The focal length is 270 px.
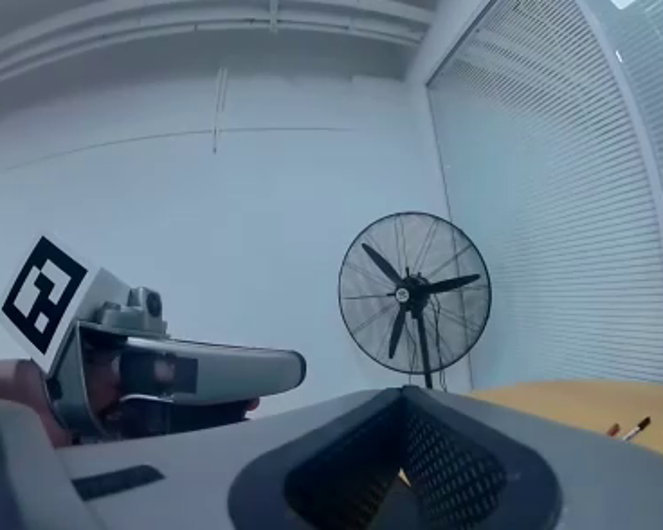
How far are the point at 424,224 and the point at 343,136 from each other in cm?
90.6

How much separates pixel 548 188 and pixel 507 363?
0.84 meters

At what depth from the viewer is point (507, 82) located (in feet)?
2.91

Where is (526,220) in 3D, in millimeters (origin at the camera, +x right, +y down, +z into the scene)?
(781, -180, 909)

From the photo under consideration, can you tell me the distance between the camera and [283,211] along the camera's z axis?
1.62 meters

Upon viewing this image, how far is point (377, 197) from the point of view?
1.67 m

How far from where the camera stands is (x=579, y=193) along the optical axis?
25.71 inches

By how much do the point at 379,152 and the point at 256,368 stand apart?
177.3cm

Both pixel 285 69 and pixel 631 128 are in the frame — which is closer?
pixel 631 128

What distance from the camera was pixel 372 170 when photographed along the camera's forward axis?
5.524 ft

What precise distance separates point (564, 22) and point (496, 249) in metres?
1.00

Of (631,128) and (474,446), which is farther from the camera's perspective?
(631,128)

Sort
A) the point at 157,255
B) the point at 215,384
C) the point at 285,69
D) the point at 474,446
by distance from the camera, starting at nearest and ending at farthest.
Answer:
the point at 474,446, the point at 215,384, the point at 157,255, the point at 285,69

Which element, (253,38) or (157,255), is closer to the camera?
(157,255)

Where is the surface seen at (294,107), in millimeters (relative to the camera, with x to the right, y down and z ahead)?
(-281, -1030, 1691)

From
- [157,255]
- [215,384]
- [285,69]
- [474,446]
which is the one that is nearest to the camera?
[474,446]

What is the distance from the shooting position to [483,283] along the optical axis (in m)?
1.02

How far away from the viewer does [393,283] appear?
1.28 meters

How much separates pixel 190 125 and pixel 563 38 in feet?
6.59

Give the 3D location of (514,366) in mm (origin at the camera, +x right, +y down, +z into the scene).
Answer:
(828, 495, 1045)

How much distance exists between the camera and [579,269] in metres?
0.69

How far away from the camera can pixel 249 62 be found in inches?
66.69

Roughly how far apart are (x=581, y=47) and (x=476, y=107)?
621 millimetres
